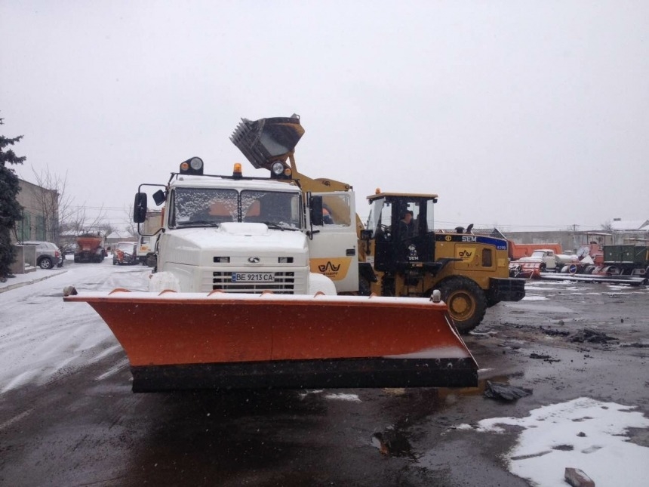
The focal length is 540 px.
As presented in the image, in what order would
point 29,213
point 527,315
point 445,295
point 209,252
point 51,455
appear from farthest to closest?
1. point 29,213
2. point 527,315
3. point 445,295
4. point 209,252
5. point 51,455

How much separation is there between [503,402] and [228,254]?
3.21 meters

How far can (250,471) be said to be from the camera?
12.6 feet

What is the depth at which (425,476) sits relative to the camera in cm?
383

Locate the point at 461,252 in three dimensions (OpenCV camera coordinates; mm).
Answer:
(2533, 168, 10000)

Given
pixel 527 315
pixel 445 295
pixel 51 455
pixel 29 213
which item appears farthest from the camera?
pixel 29 213

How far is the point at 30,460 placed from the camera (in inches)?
157

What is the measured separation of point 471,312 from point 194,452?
6535mm

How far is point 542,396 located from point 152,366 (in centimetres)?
408

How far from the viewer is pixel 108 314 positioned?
160 inches

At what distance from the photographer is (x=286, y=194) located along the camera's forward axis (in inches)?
270

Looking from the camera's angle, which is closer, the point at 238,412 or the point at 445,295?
the point at 238,412

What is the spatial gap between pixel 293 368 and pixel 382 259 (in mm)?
5699

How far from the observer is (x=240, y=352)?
432cm

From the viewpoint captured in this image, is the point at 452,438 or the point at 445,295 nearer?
the point at 452,438

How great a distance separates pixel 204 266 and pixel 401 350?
1981 millimetres

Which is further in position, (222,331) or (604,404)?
(604,404)

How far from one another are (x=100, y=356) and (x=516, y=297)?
23.1ft

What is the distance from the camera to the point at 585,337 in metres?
9.52

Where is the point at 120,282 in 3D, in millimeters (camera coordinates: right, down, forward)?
(-7168, 1378, 18984)

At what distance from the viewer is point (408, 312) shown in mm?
4312

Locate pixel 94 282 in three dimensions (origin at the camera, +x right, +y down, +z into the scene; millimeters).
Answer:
(-8348, 1398, 19641)

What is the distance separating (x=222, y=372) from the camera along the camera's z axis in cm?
426
